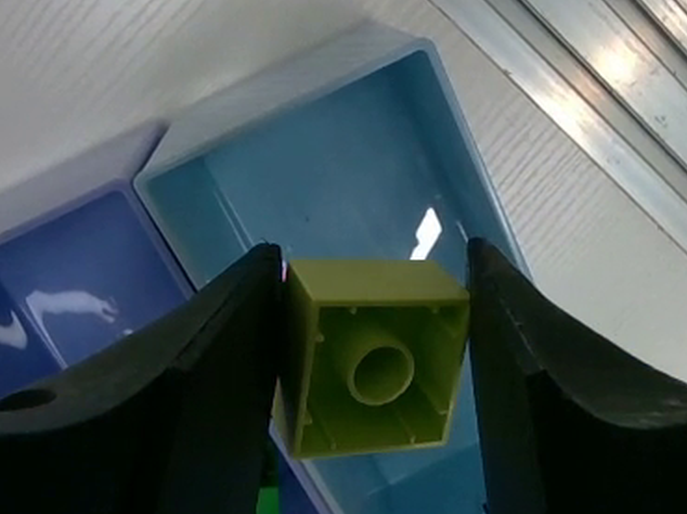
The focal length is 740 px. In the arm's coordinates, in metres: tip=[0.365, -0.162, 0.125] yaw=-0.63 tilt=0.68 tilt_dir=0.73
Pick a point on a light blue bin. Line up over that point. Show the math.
Light blue bin: at (361, 166)
Going straight down, the gripper lands at: (375, 255)
Gap right in the image ≈ 0.008 m
Gap up in the image ≈ -0.002 m
Image right, in the arm's axes = (cos(yaw), sin(yaw)) = (cos(-0.63), sin(-0.63)) = (0.808, -0.589)
Image up, in the arm's axes = (-sin(yaw), cos(yaw)) = (0.589, 0.808)
Move = gap right * image right + gap up * image up = 0.008 * (0.808, -0.589) + (-0.002) * (0.589, 0.808) = (0.005, -0.006) m
Target = tip + move = (0.365, -0.162) + (0.005, -0.006) = (0.370, -0.168) m
Distance to move = sqrt(0.005^2 + (-0.006)^2) = 0.008 m
Lined up before the move (within 0.02 m)? 0.008 < 0.02, so yes
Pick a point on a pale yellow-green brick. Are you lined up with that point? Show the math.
Pale yellow-green brick: at (370, 355)
Going straight down, the gripper lands at: (375, 255)
Gap right in the image ≈ -0.004 m
Gap up in the image ≈ -0.010 m
Image right, in the arm's axes = (cos(yaw), sin(yaw)) = (cos(-0.63), sin(-0.63)) = (0.808, -0.589)
Image up, in the arm's axes = (-sin(yaw), cos(yaw)) = (0.589, 0.808)
Move = gap right * image right + gap up * image up = -0.004 * (0.808, -0.589) + (-0.010) * (0.589, 0.808) = (-0.009, -0.006) m
Target = tip + move = (0.365, -0.162) + (-0.009, -0.006) = (0.356, -0.168) m
Distance to move = sqrt((-0.009)^2 + (-0.006)^2) = 0.011 m
Lined up (within 0.02 m)? 0.011 < 0.02, so yes
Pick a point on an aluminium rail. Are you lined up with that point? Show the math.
Aluminium rail: at (546, 26)
Going straight down, the gripper lands at: (375, 255)
Gap right in the image ≈ 0.077 m
Gap up in the image ≈ 0.041 m
Image right, in the arm's axes = (cos(yaw), sin(yaw)) = (cos(-0.63), sin(-0.63)) = (0.808, -0.589)
Image up, in the arm's axes = (-sin(yaw), cos(yaw)) = (0.589, 0.808)
Move = gap right * image right + gap up * image up = 0.077 * (0.808, -0.589) + 0.041 * (0.589, 0.808) = (0.086, -0.012) m
Target = tip + move = (0.365, -0.162) + (0.086, -0.012) = (0.451, -0.174) m
Distance to move = sqrt(0.086^2 + (-0.012)^2) = 0.087 m
Lined up (within 0.02 m)? 0.087 >= 0.02, so no
